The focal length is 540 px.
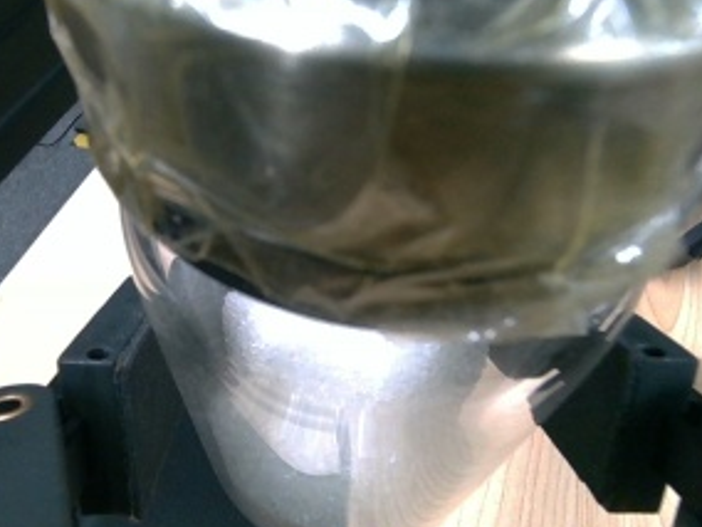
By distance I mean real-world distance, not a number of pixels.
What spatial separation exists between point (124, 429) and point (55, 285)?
14.21 inches

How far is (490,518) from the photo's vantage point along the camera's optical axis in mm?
282

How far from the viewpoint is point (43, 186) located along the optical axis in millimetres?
1458

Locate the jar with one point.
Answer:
[386, 154]

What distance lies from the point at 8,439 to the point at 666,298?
0.39 meters

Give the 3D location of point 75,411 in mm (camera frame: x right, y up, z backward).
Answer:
(-38, -21, -70)

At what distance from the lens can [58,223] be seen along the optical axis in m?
0.42

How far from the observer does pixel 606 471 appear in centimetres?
8.4

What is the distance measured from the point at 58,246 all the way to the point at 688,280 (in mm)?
451

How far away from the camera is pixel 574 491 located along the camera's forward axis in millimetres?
291

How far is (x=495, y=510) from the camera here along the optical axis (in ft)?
0.93

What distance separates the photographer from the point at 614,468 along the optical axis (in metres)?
0.08

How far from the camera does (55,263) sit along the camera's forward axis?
0.39 metres

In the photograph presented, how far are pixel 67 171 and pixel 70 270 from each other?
135.9 centimetres

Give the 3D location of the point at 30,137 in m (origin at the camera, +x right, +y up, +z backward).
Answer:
(-0.140, 0.055, -0.220)
